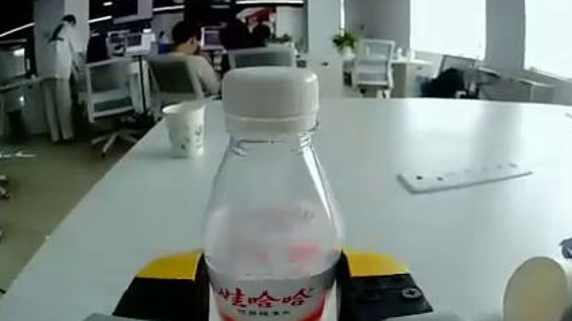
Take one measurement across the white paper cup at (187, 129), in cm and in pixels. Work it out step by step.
Real size ≈ 5.9 cm
Opposite edges: (167, 129), (203, 129)
Apparent size = 203 − 167 = 36 px
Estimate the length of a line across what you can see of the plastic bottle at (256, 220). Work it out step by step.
Real size ≈ 5.0 cm
Opposite edges: (205, 220), (339, 220)
Apparent size = 339 − 205 = 134 px
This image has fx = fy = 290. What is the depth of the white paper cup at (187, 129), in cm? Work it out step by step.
Depth = focal length × real size ÷ apparent size = 290 × 5.9 ÷ 36 = 47.5 cm
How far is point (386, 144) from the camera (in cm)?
50.0
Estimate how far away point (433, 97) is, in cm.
232.3
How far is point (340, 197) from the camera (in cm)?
33.8
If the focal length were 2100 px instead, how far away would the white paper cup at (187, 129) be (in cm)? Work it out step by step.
Depth = focal length × real size ÷ apparent size = 2100 × 5.9 ÷ 36 = 344.2 cm
